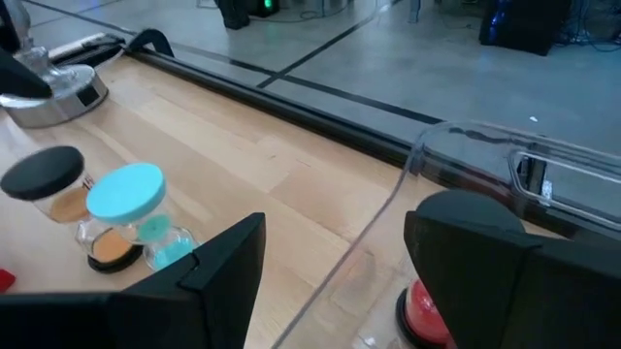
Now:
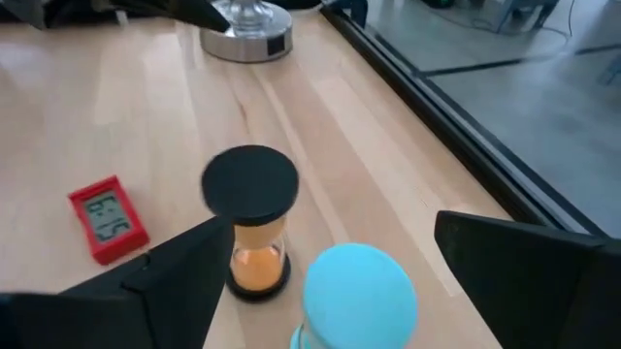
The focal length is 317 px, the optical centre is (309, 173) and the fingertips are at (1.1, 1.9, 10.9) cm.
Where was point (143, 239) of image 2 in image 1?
[9, 280]
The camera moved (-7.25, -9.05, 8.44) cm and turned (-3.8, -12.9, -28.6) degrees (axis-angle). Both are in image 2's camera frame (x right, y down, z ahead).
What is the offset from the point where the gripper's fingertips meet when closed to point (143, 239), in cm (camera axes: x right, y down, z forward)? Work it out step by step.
Match in image 1: (9, 280)
Lens distortion: small
Without the rotation = (9, 280) rotated by (3.8, 12.9, 28.6) degrees = (115, 129)
Parallax in y = 129 − 239 = -110 px
Pixels from centre = 129 − 173 = -44 px
Depth = (focal length × move down − pixels from centre × move ahead) ÷ parallax = (317 × (-9.05) − (-44) × 8.44) ÷ (-110) = (-2868.85 − (-371.36)) ÷ (-110) = -2497.49 ÷ (-110) = 22.7 cm
Right of the camera = (x − centre x) × depth ÷ focal length = (143 − 309) × 22.7 ÷ 317 = -11.9 cm
Down from the camera = (y − centre y) × depth ÷ focal length = (239 − 173) × 22.7 ÷ 317 = 4.7 cm
Offset = (right, down, depth) − fingertips = (-11.9, 4.7, 22.7) − (1.1, 1.9, 10.9) = (-13.0, 2.8, 11.8) cm
Between the fingers? no
